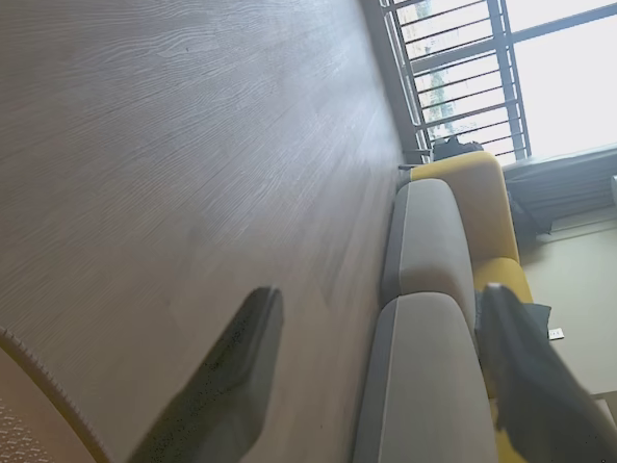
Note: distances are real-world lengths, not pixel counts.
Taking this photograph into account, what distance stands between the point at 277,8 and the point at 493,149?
2394mm

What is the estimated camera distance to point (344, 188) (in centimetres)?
191.0

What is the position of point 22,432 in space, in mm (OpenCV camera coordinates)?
(-235, 167, 458)

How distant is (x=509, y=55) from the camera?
3.266 metres

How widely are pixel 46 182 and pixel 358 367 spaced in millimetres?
1122

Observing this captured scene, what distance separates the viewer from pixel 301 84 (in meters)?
1.688

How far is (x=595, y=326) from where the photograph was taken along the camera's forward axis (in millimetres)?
2452

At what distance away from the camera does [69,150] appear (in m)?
0.727

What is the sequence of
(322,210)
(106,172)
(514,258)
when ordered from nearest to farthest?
(106,172)
(322,210)
(514,258)

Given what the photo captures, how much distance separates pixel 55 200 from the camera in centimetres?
68.8

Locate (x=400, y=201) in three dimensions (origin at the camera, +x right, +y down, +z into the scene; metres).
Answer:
(0.464, -0.154, 2.579)

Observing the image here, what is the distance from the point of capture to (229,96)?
3.929 ft

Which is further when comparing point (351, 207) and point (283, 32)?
point (351, 207)

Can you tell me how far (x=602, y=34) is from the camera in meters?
3.093

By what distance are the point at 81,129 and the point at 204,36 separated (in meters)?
0.499

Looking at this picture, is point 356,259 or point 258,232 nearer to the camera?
point 258,232

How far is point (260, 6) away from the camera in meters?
1.520

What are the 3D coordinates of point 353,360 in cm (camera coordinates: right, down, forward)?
(13.4, 39.1, 154.2)

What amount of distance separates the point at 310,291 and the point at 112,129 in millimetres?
708

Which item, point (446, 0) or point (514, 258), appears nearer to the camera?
point (514, 258)

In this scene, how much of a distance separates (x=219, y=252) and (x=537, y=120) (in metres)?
3.105

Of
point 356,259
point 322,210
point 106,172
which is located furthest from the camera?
point 356,259

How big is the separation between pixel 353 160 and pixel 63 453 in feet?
5.717
